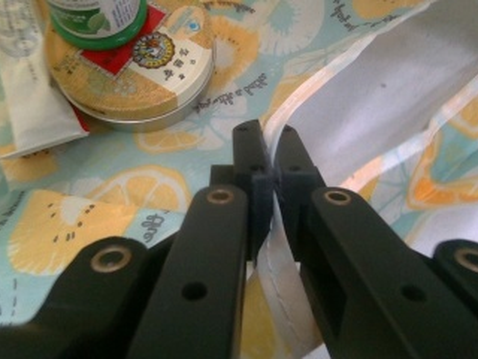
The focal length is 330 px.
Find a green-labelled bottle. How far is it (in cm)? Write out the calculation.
Location: (97, 20)
Endpoints: (54, 25), (142, 25)
Span in pixels = 142 − 54 = 88 px
Physical span ≈ 3.4 cm
Depth = focal length × physical span ÷ span in pixels = 330 × 3.4 ÷ 88 = 12.8 cm
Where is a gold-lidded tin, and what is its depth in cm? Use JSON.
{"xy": [139, 71], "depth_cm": 13.2}
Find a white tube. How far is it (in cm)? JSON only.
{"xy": [23, 83], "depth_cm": 13.6}
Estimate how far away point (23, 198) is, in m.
0.133
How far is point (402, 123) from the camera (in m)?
0.146
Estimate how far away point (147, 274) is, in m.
0.062
